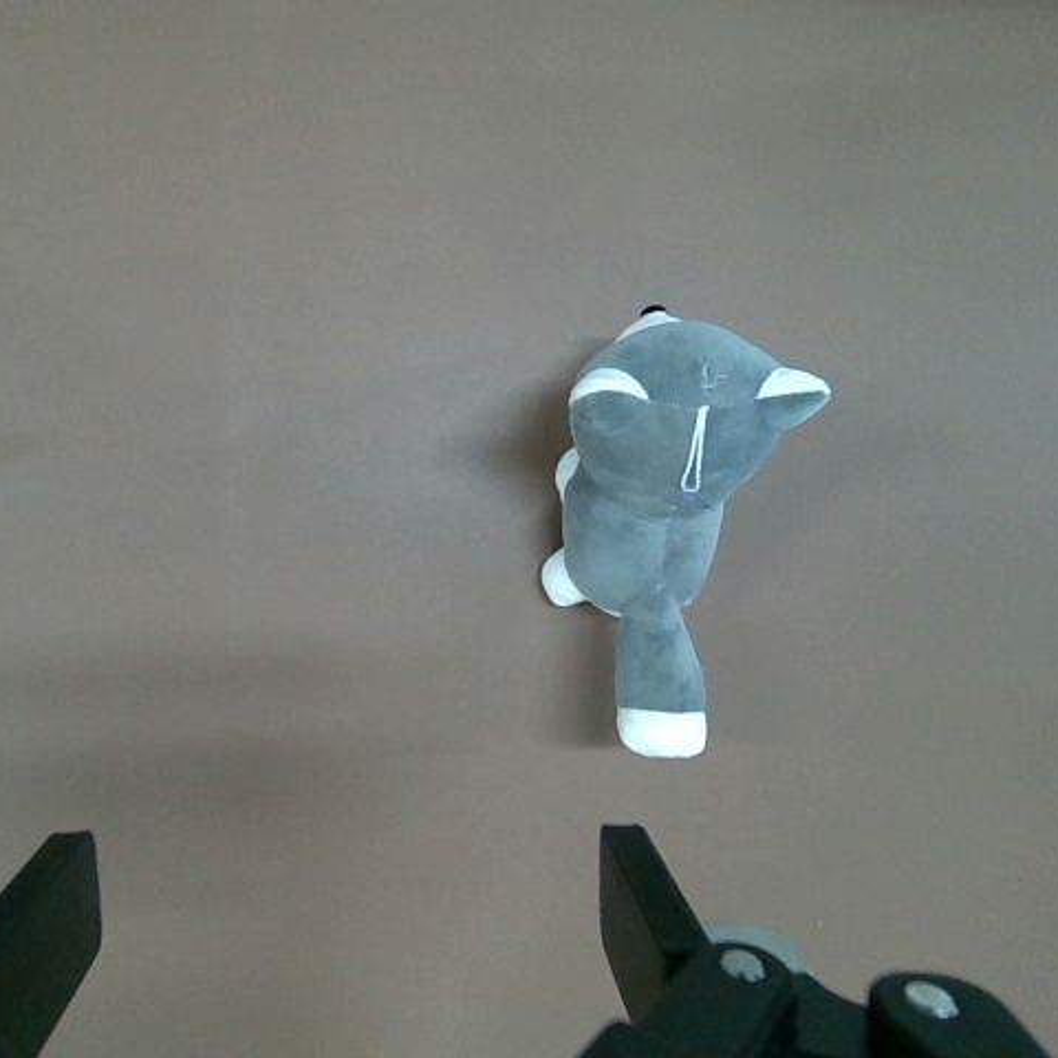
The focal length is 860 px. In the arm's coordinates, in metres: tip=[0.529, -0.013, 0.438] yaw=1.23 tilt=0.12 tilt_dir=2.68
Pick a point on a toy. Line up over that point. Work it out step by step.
Toy: pixel (682, 406)
Going straight down, the gripper lands at: (377, 617)
Offset right in the image ~ 0.167 m
Offset up in the image ~ 0.125 m
Image right, in the arm's axes = (cos(yaw), sin(yaw)) = (cos(1.23), sin(1.23)) = (0.334, 0.942)
Image up, in the arm's axes = (-sin(yaw), cos(yaw)) = (-0.942, 0.334)
Move = offset right * image right + offset up * image up = 0.167 * (0.334, 0.942) + 0.125 * (-0.942, 0.334) = (-0.062, 0.199) m
Target = tip + move = (0.529, -0.013) + (-0.062, 0.199) = (0.467, 0.186) m
Distance to move = sqrt((-0.062)**2 + 0.199**2) = 0.208 m
Lined up before the move (within 0.02 m)? 0.208 >= 0.02, so no
